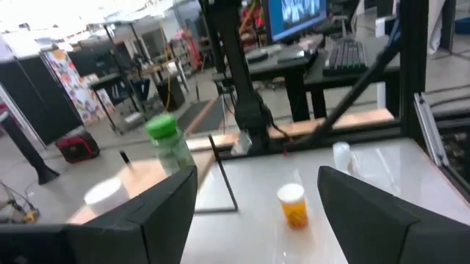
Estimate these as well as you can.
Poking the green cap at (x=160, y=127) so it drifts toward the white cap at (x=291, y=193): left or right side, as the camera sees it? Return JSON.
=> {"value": "left"}
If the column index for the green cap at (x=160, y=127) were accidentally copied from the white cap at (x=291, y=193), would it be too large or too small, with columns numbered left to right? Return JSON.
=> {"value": "too large"}
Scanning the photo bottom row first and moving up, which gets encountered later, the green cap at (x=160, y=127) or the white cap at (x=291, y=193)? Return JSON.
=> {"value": "the green cap"}
